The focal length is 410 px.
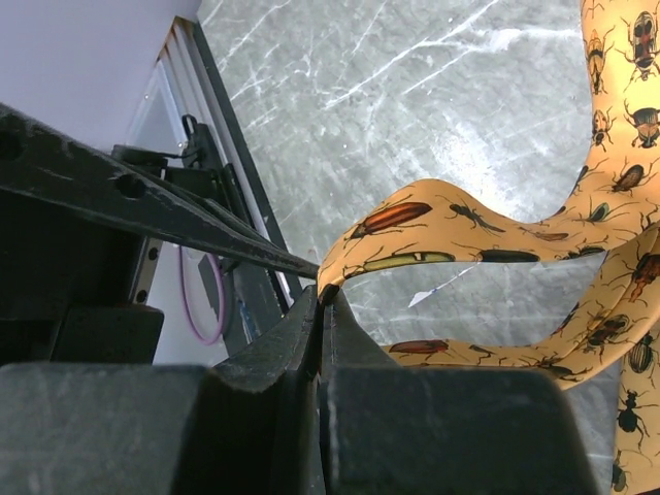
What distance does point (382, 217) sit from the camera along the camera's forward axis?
0.440 ft

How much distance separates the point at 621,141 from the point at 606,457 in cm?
16.8

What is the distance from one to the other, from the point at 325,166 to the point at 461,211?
25.2cm

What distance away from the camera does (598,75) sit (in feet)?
0.653

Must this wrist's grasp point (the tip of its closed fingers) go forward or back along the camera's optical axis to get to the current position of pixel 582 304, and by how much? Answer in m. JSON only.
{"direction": "forward", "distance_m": 0.062}

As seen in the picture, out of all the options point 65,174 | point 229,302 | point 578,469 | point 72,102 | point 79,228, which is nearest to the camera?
point 578,469

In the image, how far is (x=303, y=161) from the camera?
1.305 ft

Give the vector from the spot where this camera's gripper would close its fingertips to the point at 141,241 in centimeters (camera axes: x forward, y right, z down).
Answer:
(2.5, -7.9, -2.0)

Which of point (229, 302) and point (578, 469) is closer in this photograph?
point (578, 469)

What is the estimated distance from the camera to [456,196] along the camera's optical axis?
0.464 feet

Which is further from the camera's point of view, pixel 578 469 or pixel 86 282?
pixel 86 282

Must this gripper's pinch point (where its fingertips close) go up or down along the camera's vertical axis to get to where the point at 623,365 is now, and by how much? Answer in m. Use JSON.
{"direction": "down", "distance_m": 0.044}

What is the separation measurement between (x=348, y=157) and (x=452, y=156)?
0.333 ft

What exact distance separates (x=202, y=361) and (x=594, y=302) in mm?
466

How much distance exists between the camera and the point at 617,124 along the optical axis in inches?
7.64

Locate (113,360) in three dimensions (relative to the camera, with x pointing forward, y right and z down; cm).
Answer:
(16.8, -9.3, 4.8)

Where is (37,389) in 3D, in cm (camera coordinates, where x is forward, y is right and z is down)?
(3.3, -2.5, 1.2)

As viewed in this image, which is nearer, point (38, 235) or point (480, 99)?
point (38, 235)

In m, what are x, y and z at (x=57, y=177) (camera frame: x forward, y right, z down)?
(0.118, -0.082, -0.020)

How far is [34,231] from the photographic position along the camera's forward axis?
13.0cm

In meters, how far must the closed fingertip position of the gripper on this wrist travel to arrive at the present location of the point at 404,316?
0.177

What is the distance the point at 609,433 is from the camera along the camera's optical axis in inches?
8.56

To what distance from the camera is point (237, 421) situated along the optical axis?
4.3 cm

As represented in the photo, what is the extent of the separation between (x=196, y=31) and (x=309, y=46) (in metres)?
0.268

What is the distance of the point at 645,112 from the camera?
0.187m

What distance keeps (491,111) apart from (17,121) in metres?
0.250

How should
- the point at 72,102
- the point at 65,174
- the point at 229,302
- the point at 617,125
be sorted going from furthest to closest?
1. the point at 72,102
2. the point at 229,302
3. the point at 617,125
4. the point at 65,174
